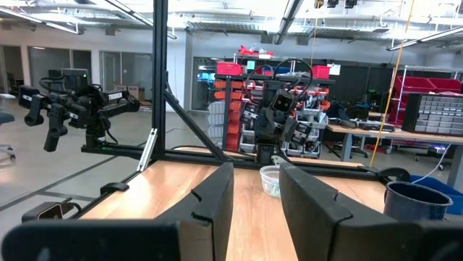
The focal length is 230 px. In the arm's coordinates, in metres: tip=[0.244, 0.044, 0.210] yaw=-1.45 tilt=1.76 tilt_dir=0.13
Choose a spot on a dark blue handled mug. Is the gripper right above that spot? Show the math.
Dark blue handled mug: at (415, 202)
Where the gripper would land: below the picture
Error right in the picture ≈ 0.320 m
Error up in the picture ≈ 0.276 m
Picture right, in the arm's axes = (cos(yaw), sin(yaw)) = (cos(-1.45), sin(-1.45)) = (0.121, -0.993)
Picture up, in the arm's axes = (-sin(yaw), cos(yaw)) = (0.993, 0.121)
Move = error right × picture right + error up × picture up = 0.320 × (0.121, -0.993) + 0.276 × (0.993, 0.121) = (0.313, -0.284) m
Goal = tip + move = (0.244, 0.044) + (0.313, -0.284) = (0.557, -0.240) m
Distance to move = √(0.313² + (-0.284)²) = 0.423 m
Lined up (within 0.02 m)? 0.423 ≥ 0.02, so no
